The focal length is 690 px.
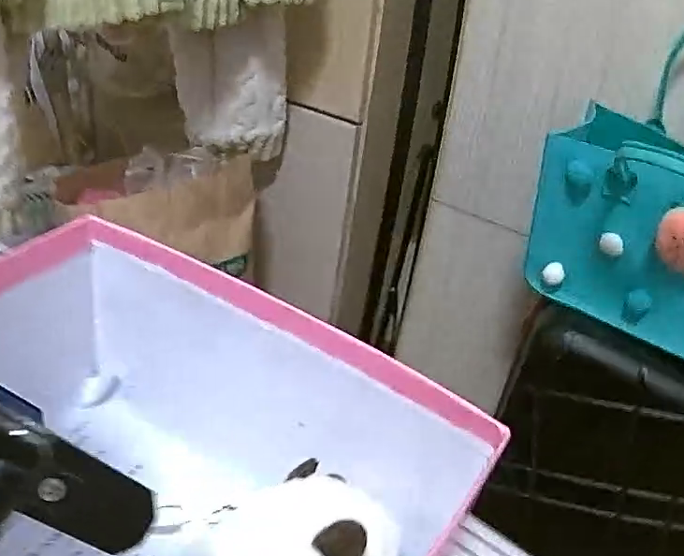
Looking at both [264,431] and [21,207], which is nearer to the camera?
[264,431]

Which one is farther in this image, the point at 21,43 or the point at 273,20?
the point at 273,20

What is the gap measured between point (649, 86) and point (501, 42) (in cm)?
19.7

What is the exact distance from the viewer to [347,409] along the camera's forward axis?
26.1cm

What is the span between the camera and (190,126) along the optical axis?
114.5 cm

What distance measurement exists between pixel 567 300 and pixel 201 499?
22.88 inches

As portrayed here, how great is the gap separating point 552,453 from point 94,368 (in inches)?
24.51

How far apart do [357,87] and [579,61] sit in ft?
1.304

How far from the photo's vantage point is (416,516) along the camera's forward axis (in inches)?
9.92

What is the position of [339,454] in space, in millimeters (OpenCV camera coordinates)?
(-1, 69, 269)

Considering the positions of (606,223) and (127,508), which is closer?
(127,508)

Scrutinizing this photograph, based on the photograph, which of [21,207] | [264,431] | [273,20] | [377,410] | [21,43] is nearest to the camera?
[377,410]

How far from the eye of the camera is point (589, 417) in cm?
77.1

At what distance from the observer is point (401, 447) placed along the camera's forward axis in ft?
0.825

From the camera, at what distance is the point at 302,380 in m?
0.270

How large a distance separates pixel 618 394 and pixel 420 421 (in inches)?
22.88

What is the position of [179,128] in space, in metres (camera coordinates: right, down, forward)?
(-0.276, -0.273, 1.206)

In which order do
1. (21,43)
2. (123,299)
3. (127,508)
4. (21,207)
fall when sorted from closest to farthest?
1. (127,508)
2. (123,299)
3. (21,43)
4. (21,207)

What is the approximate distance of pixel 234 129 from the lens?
1.143 meters

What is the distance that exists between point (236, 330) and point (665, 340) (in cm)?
61.3

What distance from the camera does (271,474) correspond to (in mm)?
297

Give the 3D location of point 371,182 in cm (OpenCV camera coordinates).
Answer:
(5.4, -16.9, 122.0)

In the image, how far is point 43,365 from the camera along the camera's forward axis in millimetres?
316
